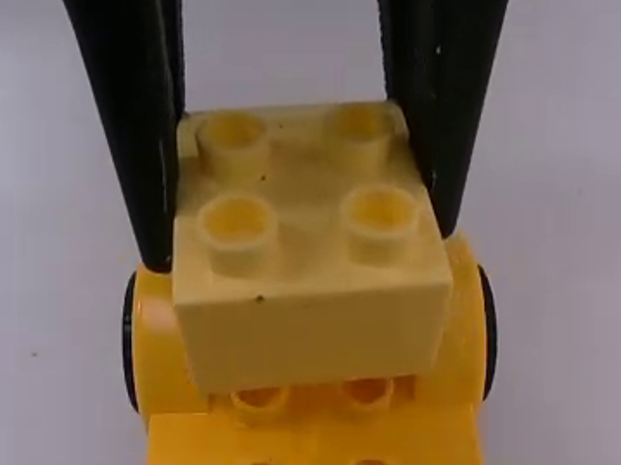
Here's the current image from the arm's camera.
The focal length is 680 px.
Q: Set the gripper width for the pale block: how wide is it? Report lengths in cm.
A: My estimate is 3.3 centimeters.
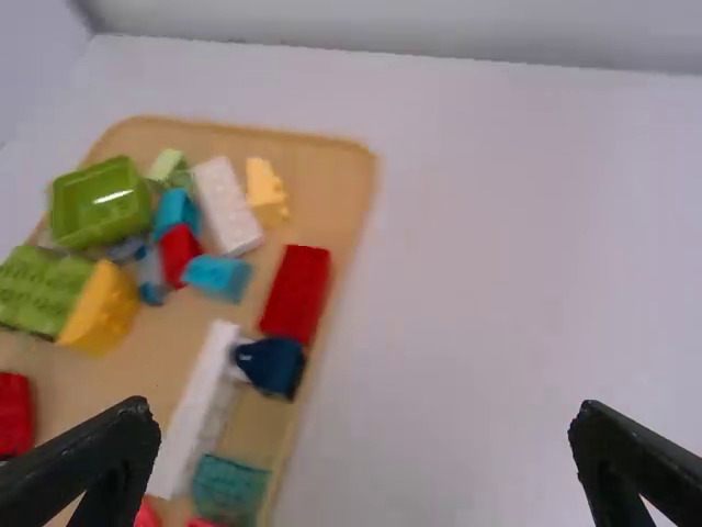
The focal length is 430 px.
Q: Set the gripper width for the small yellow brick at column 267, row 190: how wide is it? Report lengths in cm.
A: My estimate is 2.8 centimeters.
